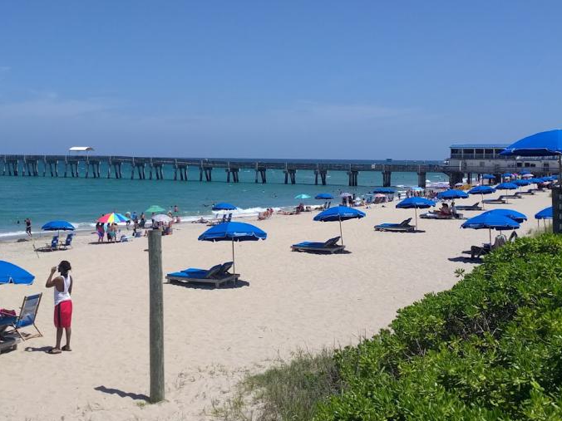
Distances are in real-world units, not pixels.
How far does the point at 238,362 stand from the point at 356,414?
17.2 ft

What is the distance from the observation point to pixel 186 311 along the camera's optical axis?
496 inches

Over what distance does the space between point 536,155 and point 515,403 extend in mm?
11746

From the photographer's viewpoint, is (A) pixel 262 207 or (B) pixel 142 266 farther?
(A) pixel 262 207

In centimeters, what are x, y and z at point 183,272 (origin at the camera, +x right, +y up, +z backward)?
(-227, -145, -1554)

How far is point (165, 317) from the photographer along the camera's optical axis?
1231 cm

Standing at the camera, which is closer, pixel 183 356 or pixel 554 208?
pixel 183 356

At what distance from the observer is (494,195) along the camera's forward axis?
148 feet

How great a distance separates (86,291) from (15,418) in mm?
7522

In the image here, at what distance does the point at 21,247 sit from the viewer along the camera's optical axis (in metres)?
25.9

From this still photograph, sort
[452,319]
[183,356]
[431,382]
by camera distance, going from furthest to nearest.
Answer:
1. [183,356]
2. [452,319]
3. [431,382]

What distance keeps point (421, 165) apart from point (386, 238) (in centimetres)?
4540

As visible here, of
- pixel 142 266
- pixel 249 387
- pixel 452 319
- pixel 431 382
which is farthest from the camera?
pixel 142 266

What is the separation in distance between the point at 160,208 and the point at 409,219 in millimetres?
11657

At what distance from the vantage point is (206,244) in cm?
2451

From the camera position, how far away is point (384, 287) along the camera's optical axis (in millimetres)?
14997

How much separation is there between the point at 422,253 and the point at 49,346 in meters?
13.0

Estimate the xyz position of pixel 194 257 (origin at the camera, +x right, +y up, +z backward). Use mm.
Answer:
(-2710, -1479, -20905)

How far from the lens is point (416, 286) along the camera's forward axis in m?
15.1

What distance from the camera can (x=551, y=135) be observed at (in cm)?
1325

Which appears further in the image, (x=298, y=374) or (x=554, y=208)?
(x=554, y=208)

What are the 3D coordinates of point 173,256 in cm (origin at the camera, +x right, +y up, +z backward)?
(-343, -146, -2132)

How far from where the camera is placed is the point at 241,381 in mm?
8297
